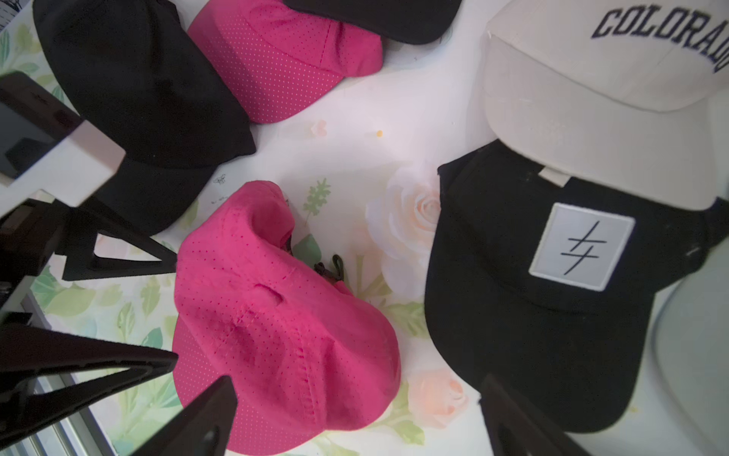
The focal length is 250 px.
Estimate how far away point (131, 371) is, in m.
0.155
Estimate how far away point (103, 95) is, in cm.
22.5
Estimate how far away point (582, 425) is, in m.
0.188
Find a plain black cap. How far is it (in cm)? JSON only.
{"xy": [408, 21], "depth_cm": 24.9}
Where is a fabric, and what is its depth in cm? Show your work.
Position in the image: (272, 328)
Edge pixels: (185, 240), (340, 429)
Size in the image = √((340 − 185)² + (429 − 240)²) = 244 px
Physical size ≈ 14.5 cm
Depth = focal length × physical size / size in the image = 250 × 14.5 / 244 = 14.9 cm
